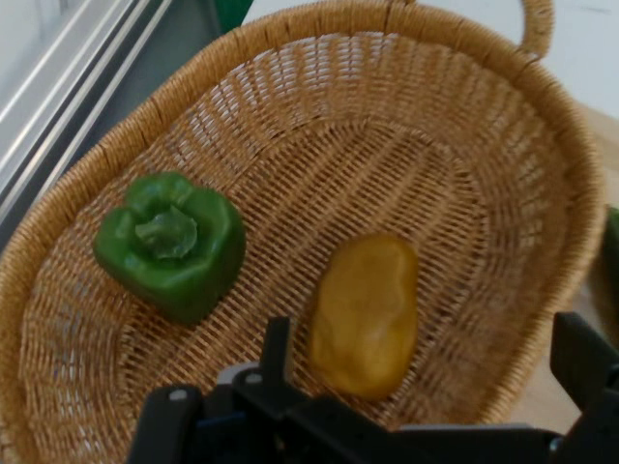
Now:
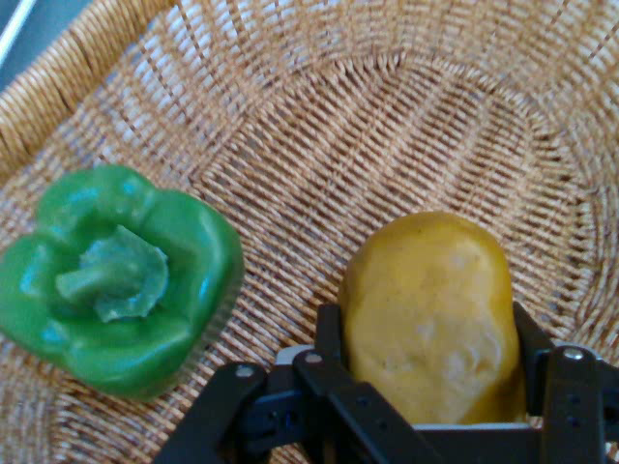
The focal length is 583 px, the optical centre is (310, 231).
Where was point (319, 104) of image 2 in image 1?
[309, 149]
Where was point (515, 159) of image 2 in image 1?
[439, 187]
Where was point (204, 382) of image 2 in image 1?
[218, 320]
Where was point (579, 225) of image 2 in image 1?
[480, 232]
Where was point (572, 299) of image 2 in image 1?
[469, 278]
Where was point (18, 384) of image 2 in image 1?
[98, 316]
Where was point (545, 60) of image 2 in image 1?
[464, 124]
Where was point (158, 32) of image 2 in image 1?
[204, 100]
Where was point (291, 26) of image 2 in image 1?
[294, 99]
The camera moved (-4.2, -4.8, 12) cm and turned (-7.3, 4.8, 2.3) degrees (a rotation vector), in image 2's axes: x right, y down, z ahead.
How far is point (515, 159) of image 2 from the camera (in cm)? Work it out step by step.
In image 1: (439, 187)
Lens distortion: small
Corrected for the turn = (439, 187) rotated by (7.3, -4.8, -2.3) degrees = (387, 108)
Shift in x = 387 - 515 = -128 px
Pixels from centre = 387 - 310 = 77 px
Depth = (focal length * move right - pixels from centre * move ahead) / shift = (583 * (-4.2) - 77 * 12) / (-128) = (-2448.6 - 924) / (-128) = -3372.6 / (-128) = 26.3 cm
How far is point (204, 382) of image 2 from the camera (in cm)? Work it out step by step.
In image 1: (218, 320)
Lens distortion: small
Corrected for the turn = (218, 320) rotated by (7.3, -4.8, -2.3) degrees = (171, 250)
Shift in y = 250 - 382 = -132 px
Pixels from centre = 250 - 231 = 19 px
Depth = (focal length * move down - pixels from centre * move ahead) / shift = (583 * (-4.8) - 19 * 12) / (-132) = (-2798.4 - 228) / (-132) = -3026.4 / (-132) = 22.9 cm
